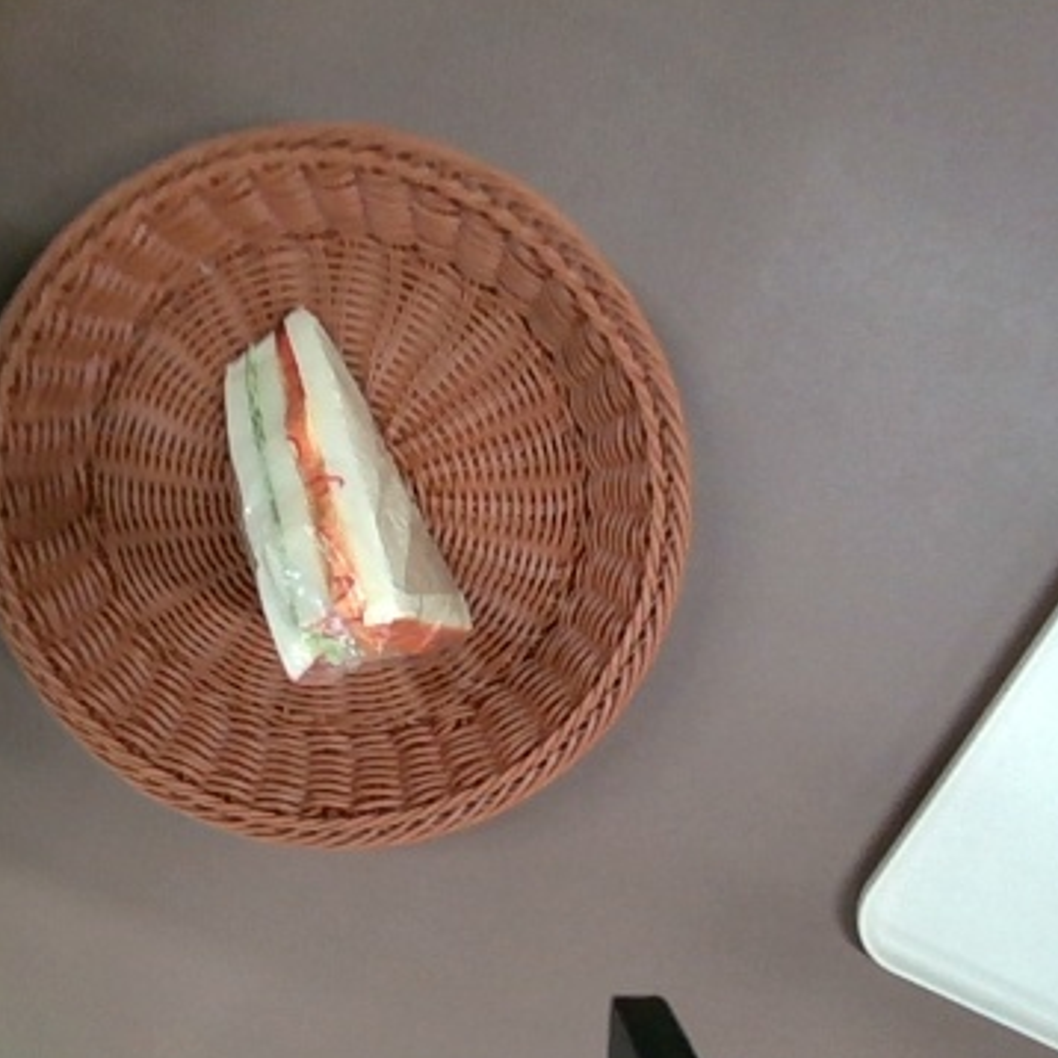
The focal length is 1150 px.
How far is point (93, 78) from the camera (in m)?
0.47
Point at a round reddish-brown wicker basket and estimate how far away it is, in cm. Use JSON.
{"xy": [565, 362], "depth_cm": 47.3}
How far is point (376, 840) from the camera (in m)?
0.50
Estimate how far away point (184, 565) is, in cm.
51.6
